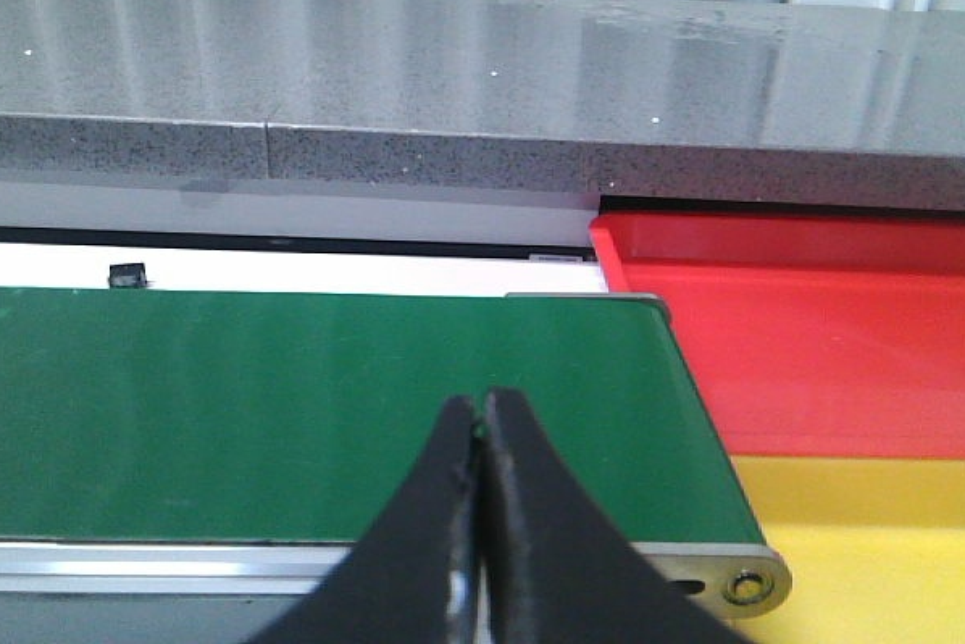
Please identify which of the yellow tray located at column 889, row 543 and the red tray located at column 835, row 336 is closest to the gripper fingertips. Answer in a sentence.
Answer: Out of the yellow tray located at column 889, row 543 and the red tray located at column 835, row 336, the TCP is closer to the yellow tray.
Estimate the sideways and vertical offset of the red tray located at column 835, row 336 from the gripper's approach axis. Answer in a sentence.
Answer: It's 21.2 cm right and 15.6 cm down in the gripper's frame.
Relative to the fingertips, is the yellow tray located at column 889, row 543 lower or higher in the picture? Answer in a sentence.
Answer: In the picture, the yellow tray located at column 889, row 543 appears lower than the fingertips.
